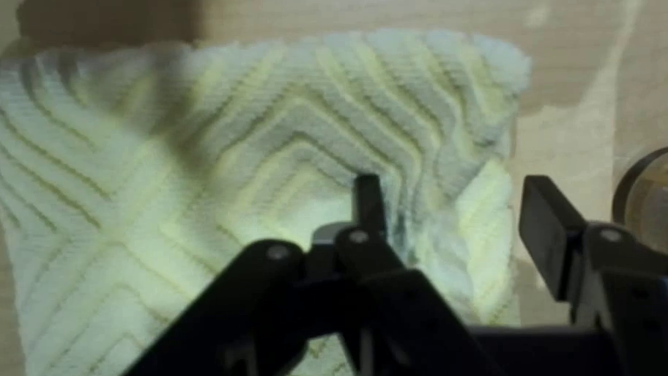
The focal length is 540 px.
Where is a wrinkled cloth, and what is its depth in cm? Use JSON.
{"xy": [130, 209], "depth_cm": 15.7}
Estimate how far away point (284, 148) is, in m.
0.158
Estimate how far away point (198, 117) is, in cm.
15.3
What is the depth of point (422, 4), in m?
0.189
